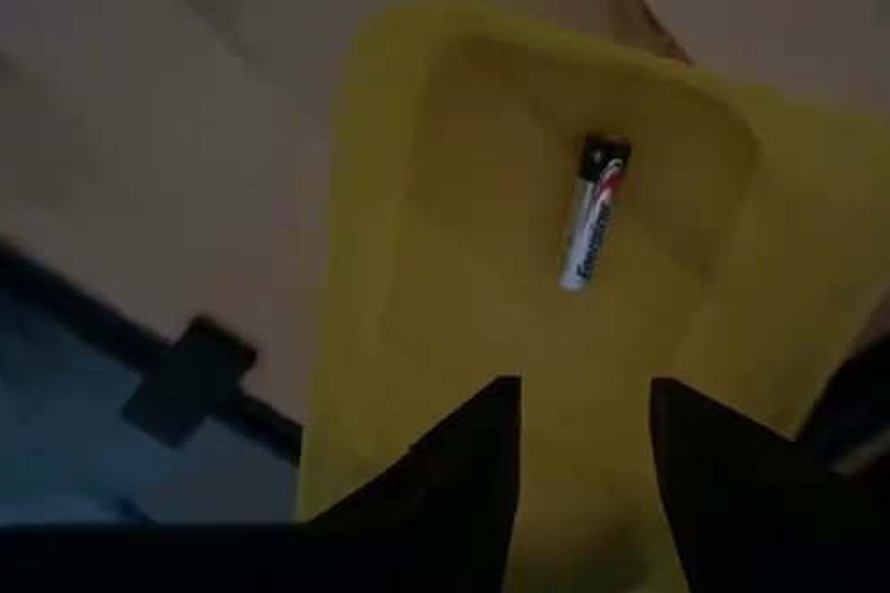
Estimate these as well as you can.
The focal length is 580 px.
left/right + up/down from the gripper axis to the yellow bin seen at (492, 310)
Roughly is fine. Left by 1 in and down by 1 in.
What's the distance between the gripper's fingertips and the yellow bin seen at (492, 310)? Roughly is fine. Approximately 4 in.
